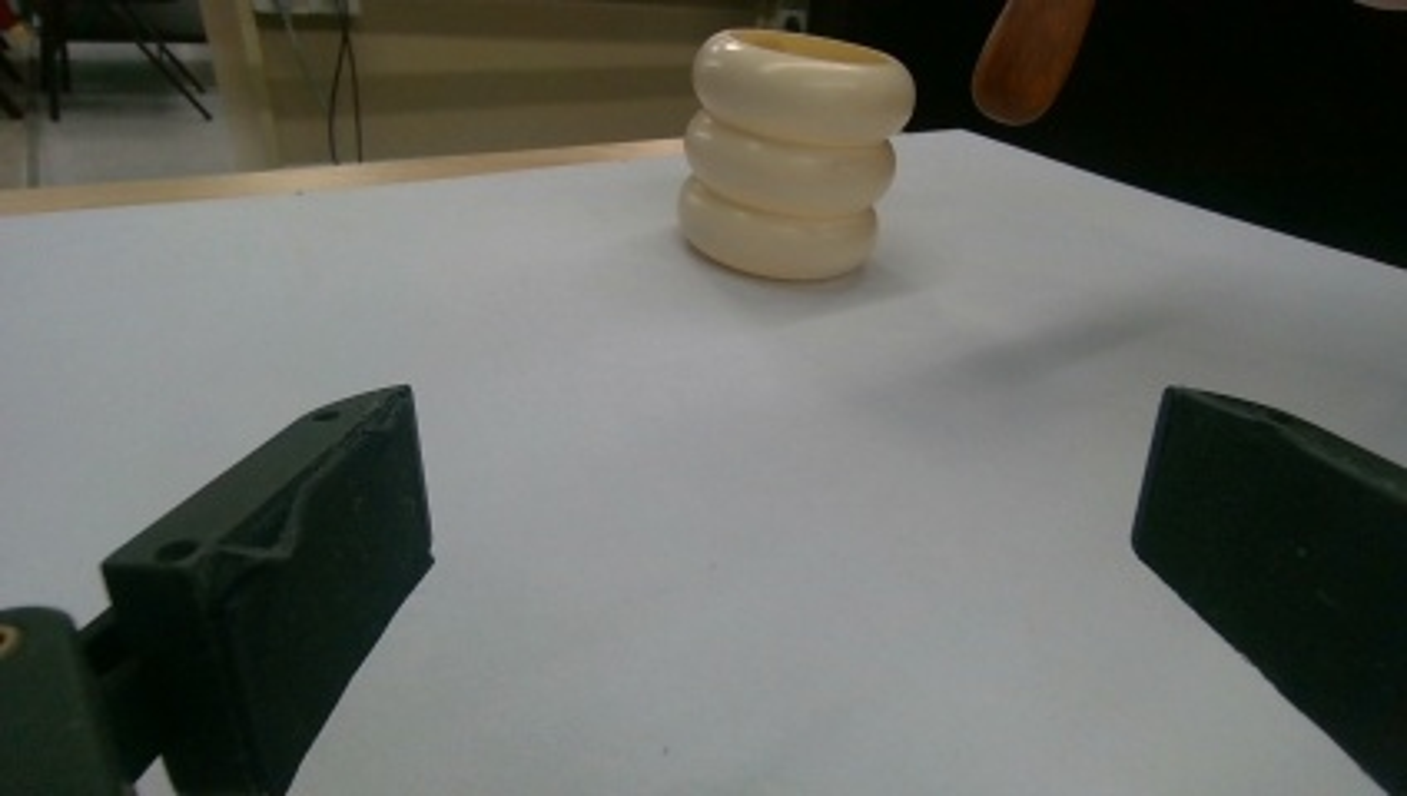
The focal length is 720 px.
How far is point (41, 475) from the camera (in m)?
0.192
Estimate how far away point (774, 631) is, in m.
0.181
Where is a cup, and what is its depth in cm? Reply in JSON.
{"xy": [798, 154], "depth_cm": 31.7}
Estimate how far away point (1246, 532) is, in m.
0.079
